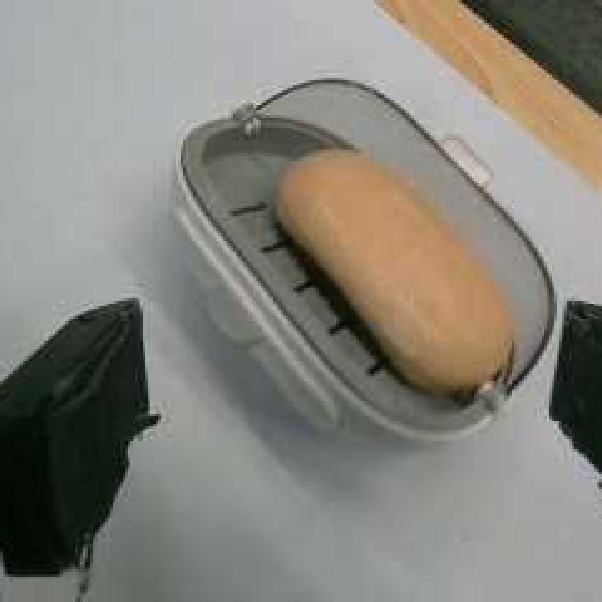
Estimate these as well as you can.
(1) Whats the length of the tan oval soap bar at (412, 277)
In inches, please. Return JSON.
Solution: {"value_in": 3.4}
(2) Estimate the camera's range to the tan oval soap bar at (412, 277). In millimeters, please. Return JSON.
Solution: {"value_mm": 154}
